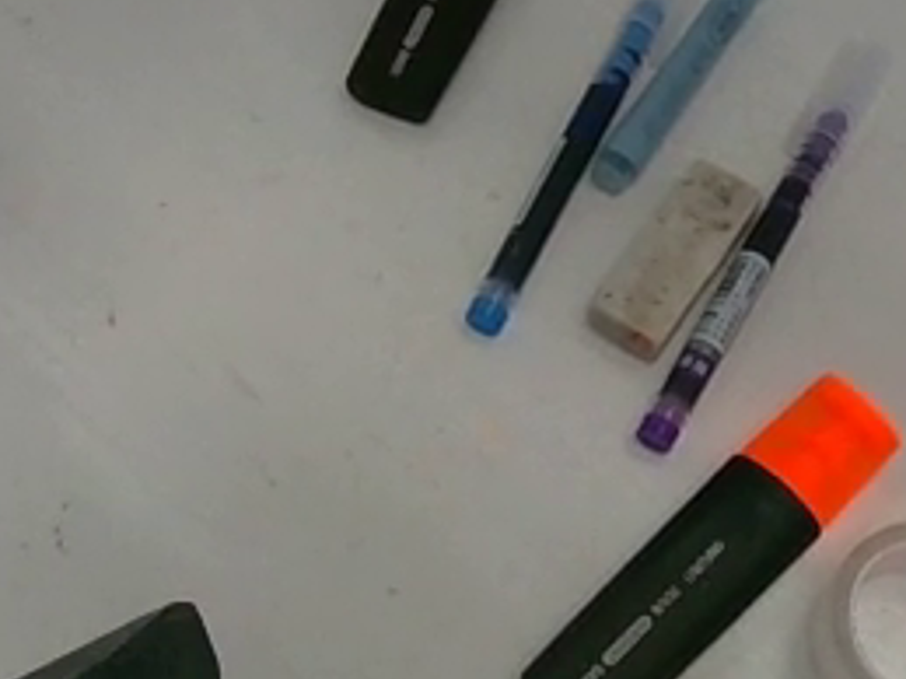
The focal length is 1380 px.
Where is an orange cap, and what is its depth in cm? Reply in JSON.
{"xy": [827, 442], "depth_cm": 32.0}
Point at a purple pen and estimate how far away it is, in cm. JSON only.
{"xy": [858, 71], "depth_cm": 38.5}
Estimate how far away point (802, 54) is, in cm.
38.6
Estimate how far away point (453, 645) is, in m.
0.305
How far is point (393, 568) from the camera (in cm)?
31.1
